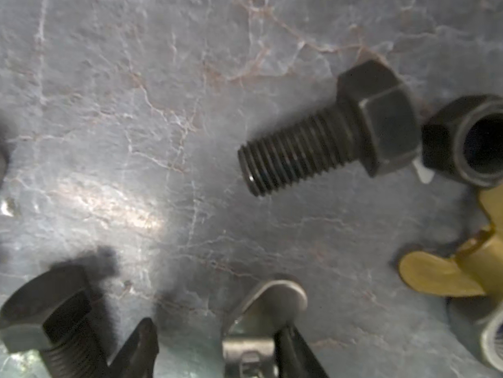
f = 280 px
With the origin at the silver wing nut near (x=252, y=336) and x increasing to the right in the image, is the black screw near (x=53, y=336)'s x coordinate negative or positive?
negative

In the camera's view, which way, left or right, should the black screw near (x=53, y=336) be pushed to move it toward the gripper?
right

